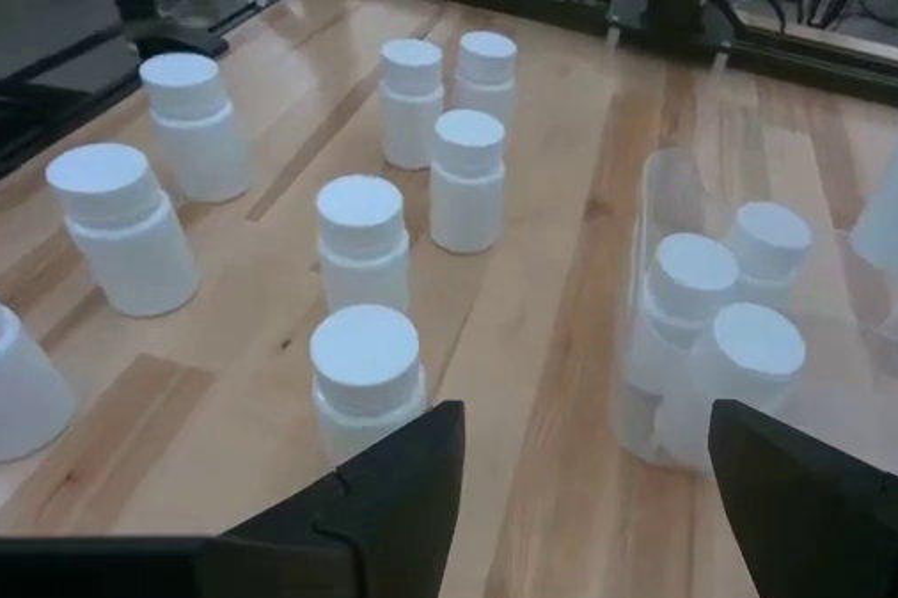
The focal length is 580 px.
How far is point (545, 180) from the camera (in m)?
0.40
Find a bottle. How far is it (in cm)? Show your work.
Location: (119, 220)
Edges: (89, 145), (159, 312)
Apparent size = √((159 - 89)² + (312 - 145)²) = 181 px
True size ≈ 7.6 cm
Depth = focal length × true size / apparent size = 580 × 7.6 / 181 = 24.4 cm
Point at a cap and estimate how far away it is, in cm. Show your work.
Location: (183, 82)
Edges: (150, 96), (218, 74)
Apparent size = √((218 - 150)² + (96 - 74)²) = 71 px
True size ≈ 3.3 cm
Depth = focal length × true size / apparent size = 580 × 3.3 / 71 = 27.0 cm
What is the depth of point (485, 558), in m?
0.22
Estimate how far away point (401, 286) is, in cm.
27.1
